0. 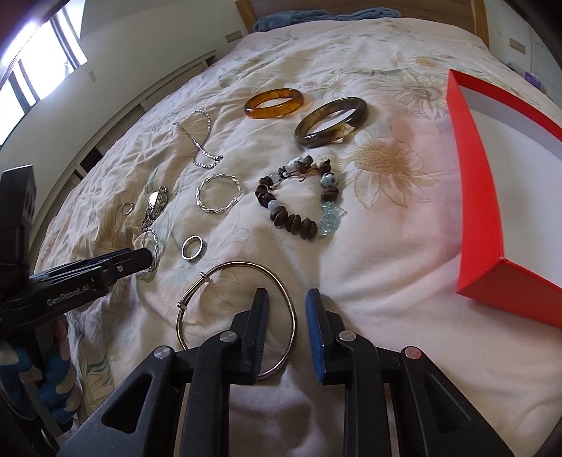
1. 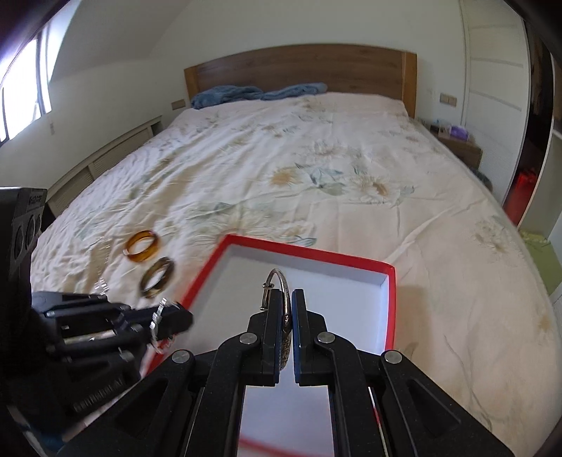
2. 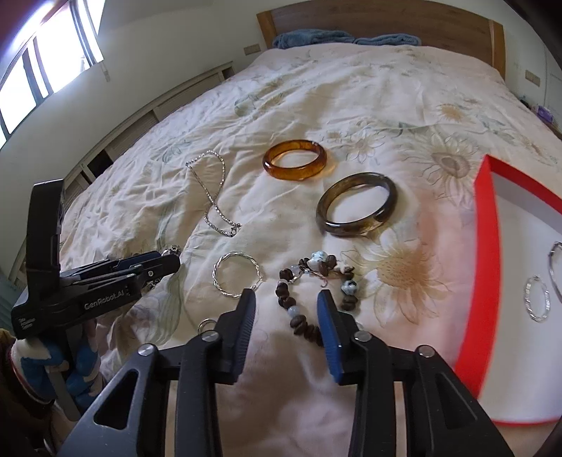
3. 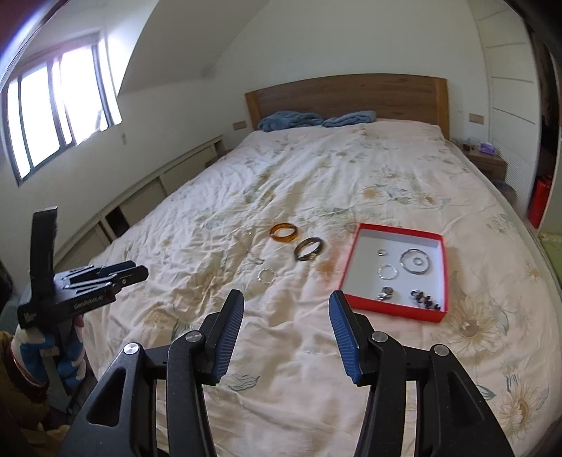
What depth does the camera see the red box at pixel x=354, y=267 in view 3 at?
43.9 cm
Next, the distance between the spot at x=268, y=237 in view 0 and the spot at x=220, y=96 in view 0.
27.1 cm
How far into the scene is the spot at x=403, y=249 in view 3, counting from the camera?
44.1 cm
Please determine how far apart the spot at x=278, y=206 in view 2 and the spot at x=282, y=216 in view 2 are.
1.3 cm
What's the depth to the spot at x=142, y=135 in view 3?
130.6 cm
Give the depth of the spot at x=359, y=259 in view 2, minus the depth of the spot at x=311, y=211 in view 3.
-49.5 cm
